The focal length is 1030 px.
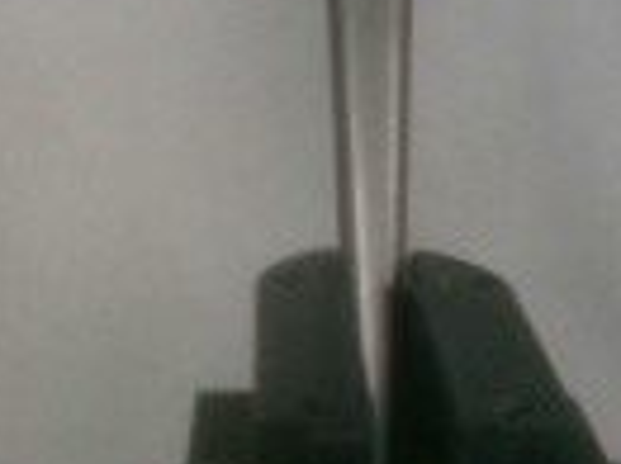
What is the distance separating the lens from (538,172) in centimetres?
15.1

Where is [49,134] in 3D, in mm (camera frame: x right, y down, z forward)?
(-40, -15, 157)

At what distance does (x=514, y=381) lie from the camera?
0.077m

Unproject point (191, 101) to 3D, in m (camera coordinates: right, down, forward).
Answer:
(-0.018, -0.020, 0.157)

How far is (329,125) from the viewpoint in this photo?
0.154m

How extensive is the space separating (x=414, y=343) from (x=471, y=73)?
7.5 centimetres

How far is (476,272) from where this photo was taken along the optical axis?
3.77 inches

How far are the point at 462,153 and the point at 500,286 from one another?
61 mm

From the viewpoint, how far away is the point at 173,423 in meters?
0.147

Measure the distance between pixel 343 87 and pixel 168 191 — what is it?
0.217 feet

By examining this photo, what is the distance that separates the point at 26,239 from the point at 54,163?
12mm

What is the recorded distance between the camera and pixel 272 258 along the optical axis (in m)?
0.151

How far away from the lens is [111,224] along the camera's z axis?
15.4cm

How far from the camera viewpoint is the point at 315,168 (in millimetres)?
153

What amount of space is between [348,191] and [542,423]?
30 millimetres

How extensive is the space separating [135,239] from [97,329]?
1.4 cm

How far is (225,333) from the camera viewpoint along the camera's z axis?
0.150m

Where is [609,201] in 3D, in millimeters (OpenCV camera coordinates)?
(43, -4, 150)
